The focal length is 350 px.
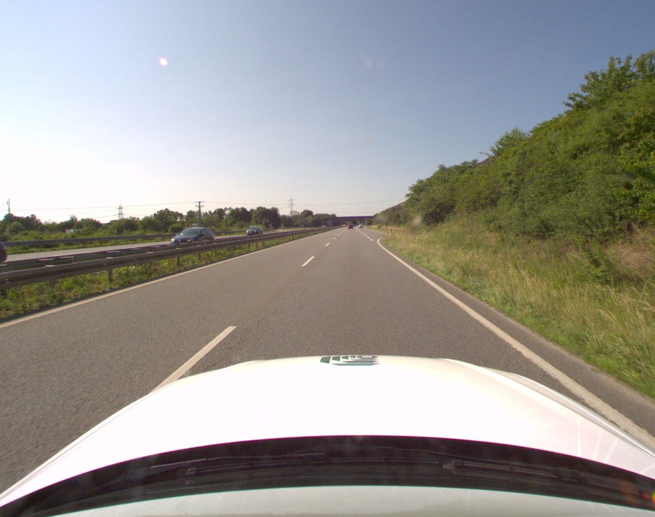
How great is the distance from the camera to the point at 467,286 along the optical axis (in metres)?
7.82

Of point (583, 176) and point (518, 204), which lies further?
point (518, 204)

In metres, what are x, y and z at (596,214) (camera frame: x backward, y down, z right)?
(-9.26, -1.19, 7.44)

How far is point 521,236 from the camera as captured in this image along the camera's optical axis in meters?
13.0

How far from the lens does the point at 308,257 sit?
1647cm

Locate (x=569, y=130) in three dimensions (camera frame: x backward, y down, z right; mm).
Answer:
(-12814, -4938, 9462)

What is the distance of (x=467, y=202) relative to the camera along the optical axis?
2339cm

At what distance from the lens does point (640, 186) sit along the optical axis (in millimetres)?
8199

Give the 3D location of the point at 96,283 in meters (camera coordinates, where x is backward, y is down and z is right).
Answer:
(-10.22, 0.64, -6.37)

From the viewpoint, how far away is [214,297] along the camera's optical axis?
7770 millimetres

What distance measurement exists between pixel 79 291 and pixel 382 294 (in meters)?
7.21

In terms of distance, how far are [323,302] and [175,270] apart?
7916 millimetres

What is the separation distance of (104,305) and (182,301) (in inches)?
54.5

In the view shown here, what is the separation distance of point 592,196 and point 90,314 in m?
12.2

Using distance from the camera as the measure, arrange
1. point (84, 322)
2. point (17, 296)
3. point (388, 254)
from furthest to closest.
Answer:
point (388, 254), point (17, 296), point (84, 322)

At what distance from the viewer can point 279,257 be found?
56.5 ft

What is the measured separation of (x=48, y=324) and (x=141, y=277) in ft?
17.0

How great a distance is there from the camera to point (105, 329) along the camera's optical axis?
5596 millimetres

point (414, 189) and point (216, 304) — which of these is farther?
point (414, 189)

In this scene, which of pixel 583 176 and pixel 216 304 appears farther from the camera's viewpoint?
pixel 583 176

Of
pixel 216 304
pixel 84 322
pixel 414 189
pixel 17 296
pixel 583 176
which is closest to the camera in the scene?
pixel 84 322

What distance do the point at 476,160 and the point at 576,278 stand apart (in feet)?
103

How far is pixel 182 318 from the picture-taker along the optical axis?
6154 mm
